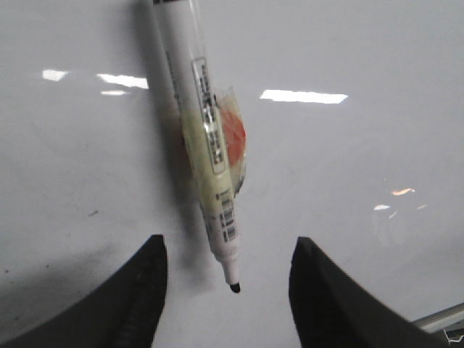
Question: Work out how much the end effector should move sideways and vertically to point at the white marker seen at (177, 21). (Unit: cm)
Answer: left 1.8 cm and up 7.3 cm

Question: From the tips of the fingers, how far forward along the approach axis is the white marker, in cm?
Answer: about 3.3 cm

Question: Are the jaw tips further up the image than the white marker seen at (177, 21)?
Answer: no

